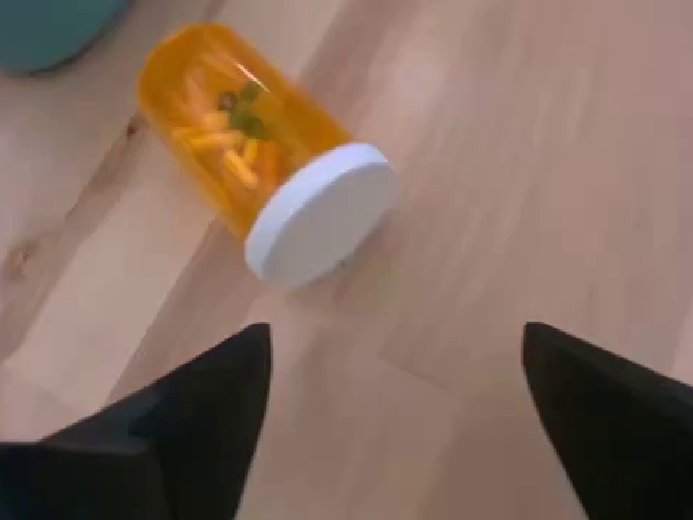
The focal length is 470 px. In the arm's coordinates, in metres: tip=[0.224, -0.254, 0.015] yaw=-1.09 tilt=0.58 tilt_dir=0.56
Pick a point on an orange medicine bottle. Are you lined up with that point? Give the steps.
Orange medicine bottle: pixel (298, 182)
Spot straight below the gripper: (397, 351)
Error right in the image ≈ -0.023 m
Error up in the image ≈ 0.036 m
Image right, in the arm's axes = (cos(yaw), sin(yaw)) = (cos(-1.09), sin(-1.09)) = (0.462, -0.887)
Image up, in the arm's axes = (-sin(yaw), cos(yaw)) = (0.887, 0.462)
Move = error right · image right + error up · image up = -0.023 · (0.462, -0.887) + 0.036 · (0.887, 0.462) = (0.021, 0.037) m
New position = tip + move = (0.224, -0.254) + (0.021, 0.037) = (0.245, -0.217) m
Distance to move = √(0.021² + 0.037²) = 0.043 m
Lined up (within 0.02 m)? 0.043 ≥ 0.02, so no
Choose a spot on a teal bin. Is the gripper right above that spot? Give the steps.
Teal bin: pixel (28, 35)
Spot straight below the gripper: (397, 351)
Error right in the image ≈ -0.118 m
Error up in the image ≈ 0.100 m
Image right, in the arm's axes = (cos(yaw), sin(yaw)) = (cos(-1.09), sin(-1.09)) = (0.462, -0.887)
Image up, in the arm's axes = (-sin(yaw), cos(yaw)) = (0.887, 0.462)
Move = error right · image right + error up · image up = -0.118 · (0.462, -0.887) + 0.100 · (0.887, 0.462) = (0.034, 0.151) m
New position = tip + move = (0.224, -0.254) + (0.034, 0.151) = (0.258, -0.103) m
Distance to move = √(0.034² + 0.151²) = 0.155 m
Lined up (within 0.02 m)? 0.155 ≥ 0.02, so no
